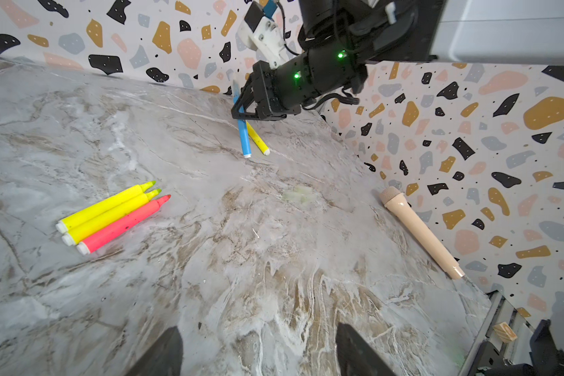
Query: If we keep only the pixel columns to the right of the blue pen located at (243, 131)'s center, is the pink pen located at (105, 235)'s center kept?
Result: no
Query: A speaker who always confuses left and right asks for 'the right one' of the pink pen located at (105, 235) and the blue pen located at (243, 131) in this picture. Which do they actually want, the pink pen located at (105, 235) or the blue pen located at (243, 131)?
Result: the pink pen
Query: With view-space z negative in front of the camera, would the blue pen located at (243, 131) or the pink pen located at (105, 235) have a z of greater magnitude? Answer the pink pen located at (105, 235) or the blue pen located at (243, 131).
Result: the blue pen
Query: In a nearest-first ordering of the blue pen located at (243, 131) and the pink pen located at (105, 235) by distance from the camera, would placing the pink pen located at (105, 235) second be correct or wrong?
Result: wrong
